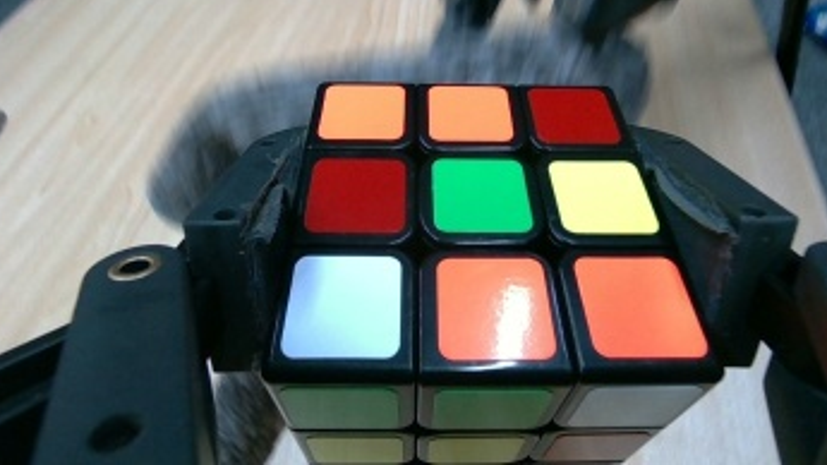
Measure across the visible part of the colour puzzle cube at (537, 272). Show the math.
True size ≈ 5.7 cm
Endpoints: (286, 272), (681, 272)
Apparent size = 681 - 286 = 395 px
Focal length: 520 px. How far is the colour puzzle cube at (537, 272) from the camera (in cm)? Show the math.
Depth = focal length · true size / apparent size = 520 · 5.7 / 395 = 7.5 cm
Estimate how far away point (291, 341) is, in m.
0.068
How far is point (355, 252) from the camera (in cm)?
7.7
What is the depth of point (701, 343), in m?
0.068
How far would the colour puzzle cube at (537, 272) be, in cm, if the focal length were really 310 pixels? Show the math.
Depth = focal length · true size / apparent size = 310 · 5.7 / 395 = 4.5 cm
